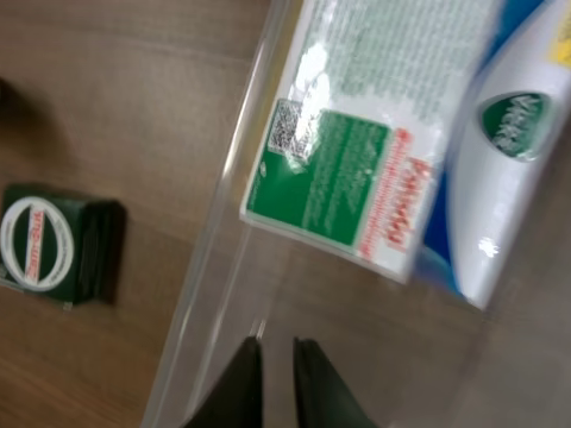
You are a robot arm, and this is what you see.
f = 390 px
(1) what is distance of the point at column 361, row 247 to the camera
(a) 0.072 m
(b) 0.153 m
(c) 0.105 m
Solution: c
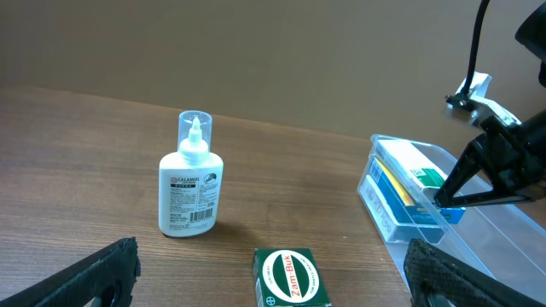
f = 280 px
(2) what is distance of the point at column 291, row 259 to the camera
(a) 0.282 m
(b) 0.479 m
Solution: a
